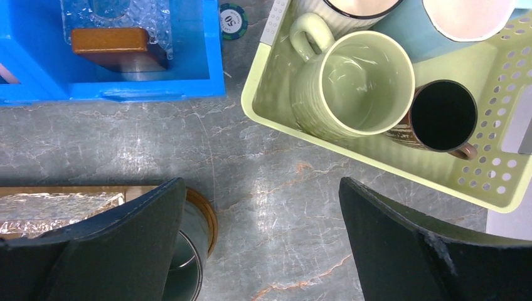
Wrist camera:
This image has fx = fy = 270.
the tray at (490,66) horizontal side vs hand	Right
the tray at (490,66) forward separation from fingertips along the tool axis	21.7 centimeters
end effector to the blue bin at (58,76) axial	10.9 centimeters
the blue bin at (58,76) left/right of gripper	Left
